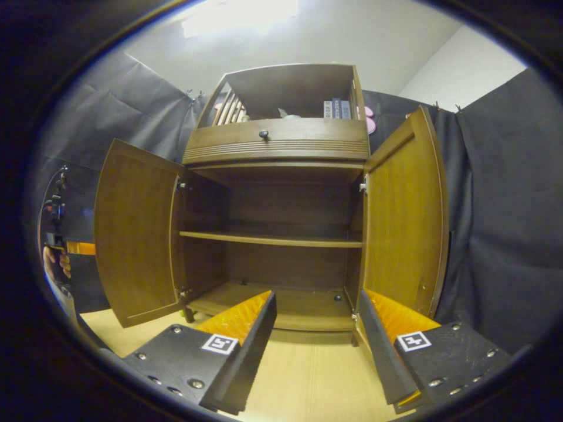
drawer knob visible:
yes
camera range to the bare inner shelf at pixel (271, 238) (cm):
46.7
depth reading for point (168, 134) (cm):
76.1
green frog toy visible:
no
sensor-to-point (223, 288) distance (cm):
71.1
